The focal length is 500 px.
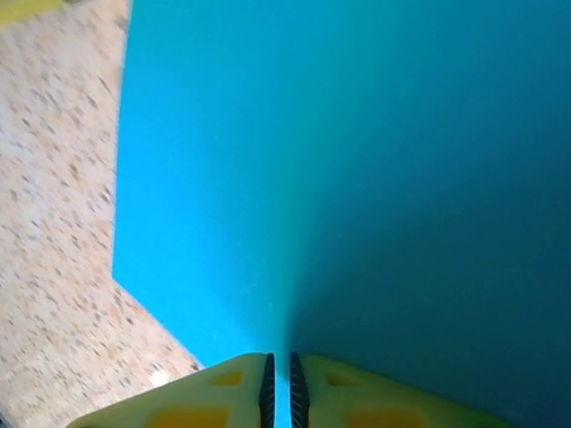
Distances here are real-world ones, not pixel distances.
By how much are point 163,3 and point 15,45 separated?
0.06 meters

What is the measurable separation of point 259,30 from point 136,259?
70 millimetres

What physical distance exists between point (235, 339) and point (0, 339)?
0.18 metres

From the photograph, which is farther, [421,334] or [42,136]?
[42,136]

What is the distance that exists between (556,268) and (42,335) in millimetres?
187

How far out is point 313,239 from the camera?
0.264 feet

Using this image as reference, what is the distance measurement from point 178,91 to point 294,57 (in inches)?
1.08

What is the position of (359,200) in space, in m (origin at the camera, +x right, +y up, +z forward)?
(0.011, 0.002, 0.072)

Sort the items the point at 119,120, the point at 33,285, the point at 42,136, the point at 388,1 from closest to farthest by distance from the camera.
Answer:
1. the point at 388,1
2. the point at 119,120
3. the point at 42,136
4. the point at 33,285

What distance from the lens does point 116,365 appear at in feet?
0.51

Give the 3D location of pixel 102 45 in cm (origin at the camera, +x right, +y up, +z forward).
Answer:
(-3.7, 3.4, 9.7)

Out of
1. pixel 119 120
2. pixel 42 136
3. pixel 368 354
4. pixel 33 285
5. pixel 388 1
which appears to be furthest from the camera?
pixel 33 285

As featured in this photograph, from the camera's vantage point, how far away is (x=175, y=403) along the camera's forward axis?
0.232ft

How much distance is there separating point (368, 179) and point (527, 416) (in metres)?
0.04

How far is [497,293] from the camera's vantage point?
0.06m

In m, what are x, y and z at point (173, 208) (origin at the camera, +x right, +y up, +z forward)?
(-0.023, 0.001, 0.102)

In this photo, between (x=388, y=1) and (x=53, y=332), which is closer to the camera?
(x=388, y=1)

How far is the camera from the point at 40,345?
0.644 ft

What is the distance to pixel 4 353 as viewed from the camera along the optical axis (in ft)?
0.79

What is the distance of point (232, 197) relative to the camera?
8.9 centimetres

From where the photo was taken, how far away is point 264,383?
0.08 metres

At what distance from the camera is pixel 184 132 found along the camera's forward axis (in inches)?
3.56
